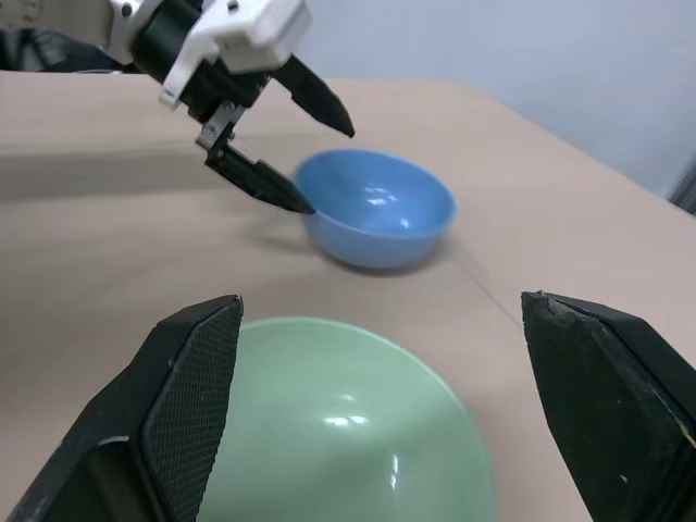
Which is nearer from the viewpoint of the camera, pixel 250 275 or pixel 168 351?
pixel 168 351

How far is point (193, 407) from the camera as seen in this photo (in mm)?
71

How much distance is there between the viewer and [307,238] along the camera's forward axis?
1.154 ft

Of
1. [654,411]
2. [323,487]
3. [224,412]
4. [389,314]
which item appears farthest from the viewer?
[389,314]

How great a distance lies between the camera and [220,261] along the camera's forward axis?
1.034 feet

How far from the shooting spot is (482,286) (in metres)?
0.35

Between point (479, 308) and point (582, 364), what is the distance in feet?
0.87

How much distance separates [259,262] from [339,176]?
105 millimetres

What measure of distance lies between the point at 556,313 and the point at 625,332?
0.02 meters

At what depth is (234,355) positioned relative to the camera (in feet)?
0.32

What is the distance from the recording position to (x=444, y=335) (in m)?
0.30

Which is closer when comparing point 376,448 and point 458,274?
point 376,448

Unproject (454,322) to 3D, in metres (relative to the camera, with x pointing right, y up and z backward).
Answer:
(0.082, -0.045, -0.314)

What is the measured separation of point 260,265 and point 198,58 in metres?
0.14

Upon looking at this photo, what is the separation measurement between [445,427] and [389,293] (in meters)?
0.13

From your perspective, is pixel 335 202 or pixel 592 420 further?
pixel 335 202

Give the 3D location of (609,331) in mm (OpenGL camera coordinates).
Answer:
(45, -12, -72)

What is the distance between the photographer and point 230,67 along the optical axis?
230 millimetres

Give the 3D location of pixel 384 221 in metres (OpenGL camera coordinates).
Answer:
(0.038, 0.035, -0.385)

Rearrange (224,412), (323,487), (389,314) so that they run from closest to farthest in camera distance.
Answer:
(224,412), (323,487), (389,314)

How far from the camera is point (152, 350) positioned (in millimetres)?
71

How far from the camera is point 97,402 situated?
2.41 inches

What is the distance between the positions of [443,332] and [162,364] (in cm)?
26.0
